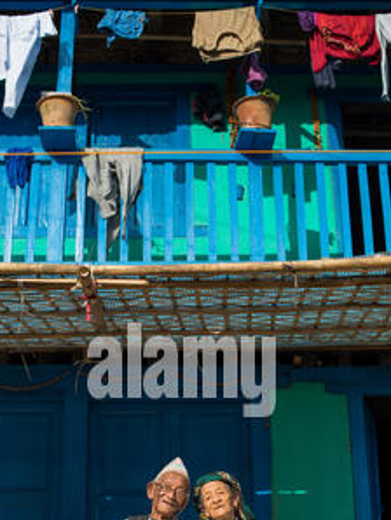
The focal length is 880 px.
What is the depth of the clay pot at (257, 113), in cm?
738.7
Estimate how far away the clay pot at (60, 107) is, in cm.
728.5
